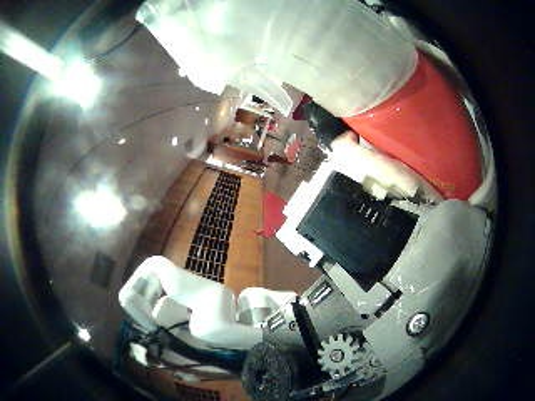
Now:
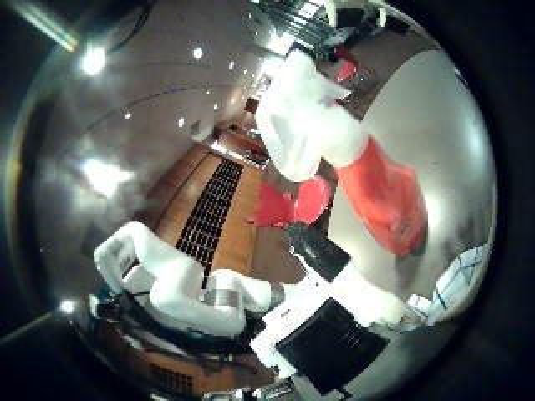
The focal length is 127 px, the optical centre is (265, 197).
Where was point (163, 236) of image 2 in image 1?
[172, 258]
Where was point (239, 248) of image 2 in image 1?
[250, 258]
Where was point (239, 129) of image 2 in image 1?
[232, 141]
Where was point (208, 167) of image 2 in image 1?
[207, 183]
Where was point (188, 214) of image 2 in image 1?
[193, 232]
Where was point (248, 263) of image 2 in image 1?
[260, 271]
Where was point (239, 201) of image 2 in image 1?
[242, 212]
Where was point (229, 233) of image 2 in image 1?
[237, 245]
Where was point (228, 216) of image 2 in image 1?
[233, 228]
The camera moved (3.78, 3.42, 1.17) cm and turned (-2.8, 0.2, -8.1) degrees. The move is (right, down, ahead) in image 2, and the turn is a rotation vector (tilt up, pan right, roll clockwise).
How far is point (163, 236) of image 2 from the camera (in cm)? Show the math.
In image 1: (172, 258)
Lens distortion: too large to triangulate
Estimated depth ≈ 215.8 cm
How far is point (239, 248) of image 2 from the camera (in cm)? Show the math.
In image 1: (250, 258)
Lens distortion: small
Corrected for the turn = (250, 258) rotated by (2.8, -0.2, 8.1) degrees = (242, 248)
Disparity in x = 242 - 239 = 3 px, too small to triangulate
Estimated depth ≈ 272.3 cm
